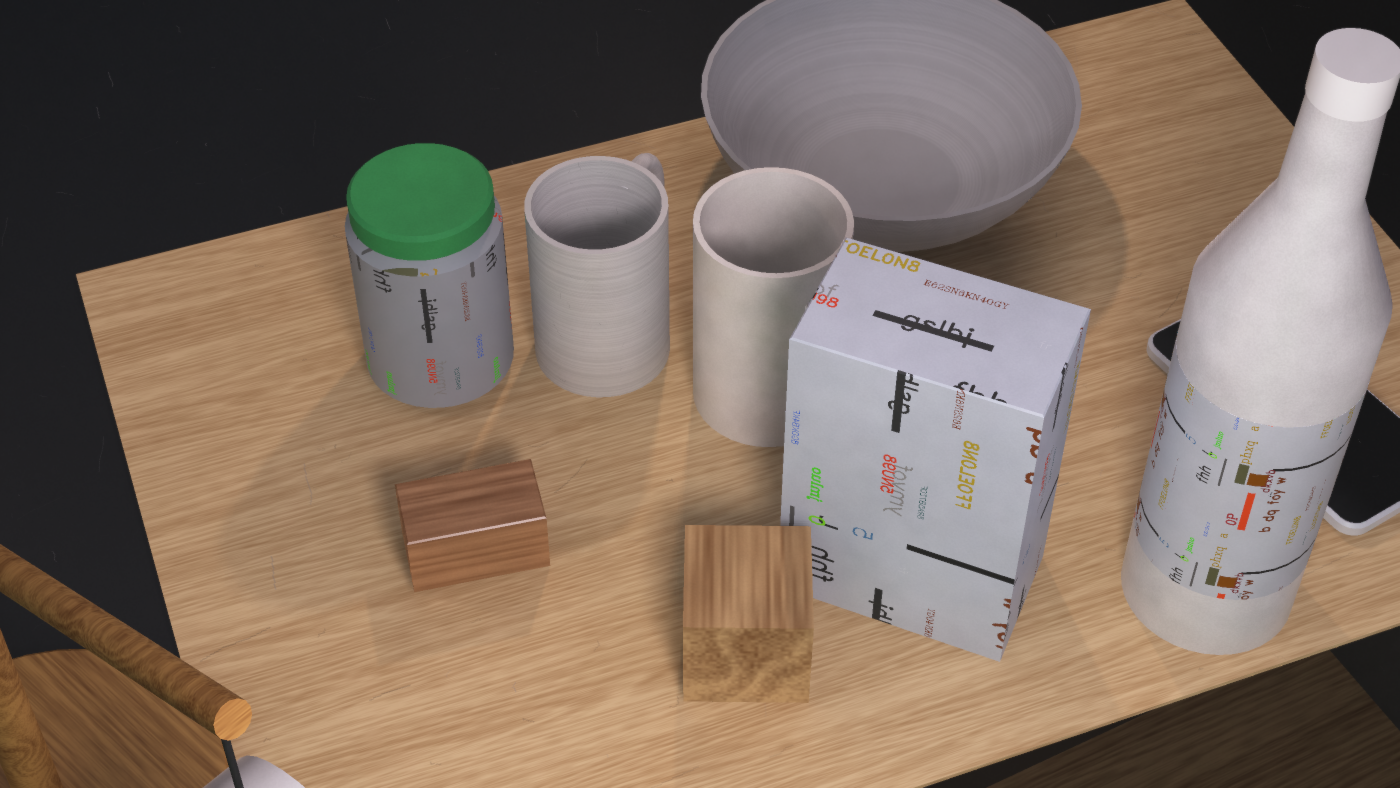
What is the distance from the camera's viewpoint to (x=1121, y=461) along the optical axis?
1.020 metres

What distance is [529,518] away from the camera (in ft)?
3.120

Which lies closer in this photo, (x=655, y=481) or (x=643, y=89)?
(x=655, y=481)

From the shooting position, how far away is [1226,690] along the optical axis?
1.725 meters

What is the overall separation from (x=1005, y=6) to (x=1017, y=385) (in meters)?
0.375

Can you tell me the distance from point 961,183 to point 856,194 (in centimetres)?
5.6

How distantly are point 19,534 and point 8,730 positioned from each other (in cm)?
18.4

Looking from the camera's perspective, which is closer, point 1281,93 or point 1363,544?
point 1363,544

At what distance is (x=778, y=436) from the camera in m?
1.021

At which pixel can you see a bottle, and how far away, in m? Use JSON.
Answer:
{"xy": [1268, 374], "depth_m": 0.816}

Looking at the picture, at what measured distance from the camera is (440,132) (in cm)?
118.0

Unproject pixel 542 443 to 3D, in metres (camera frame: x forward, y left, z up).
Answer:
(1.027, 0.074, -0.023)

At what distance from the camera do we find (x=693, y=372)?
1034 millimetres

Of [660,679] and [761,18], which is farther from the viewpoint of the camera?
[761,18]

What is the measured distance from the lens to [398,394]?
3.390 ft

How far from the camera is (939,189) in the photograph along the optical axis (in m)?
1.141

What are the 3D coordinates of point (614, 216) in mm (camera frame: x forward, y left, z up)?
(1044, 41, 85)

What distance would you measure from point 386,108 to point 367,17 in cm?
8.2

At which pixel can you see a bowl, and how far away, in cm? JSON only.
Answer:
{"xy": [897, 109], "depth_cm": 117.9}
